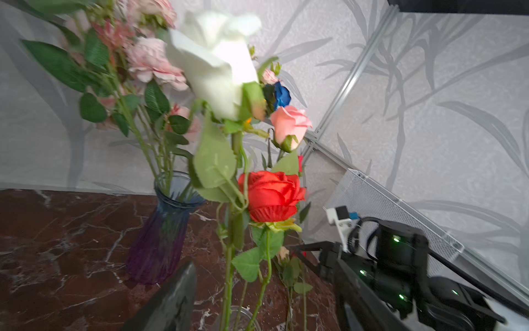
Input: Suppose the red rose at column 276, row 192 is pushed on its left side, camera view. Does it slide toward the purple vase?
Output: no
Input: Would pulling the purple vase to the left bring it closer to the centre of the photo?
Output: no
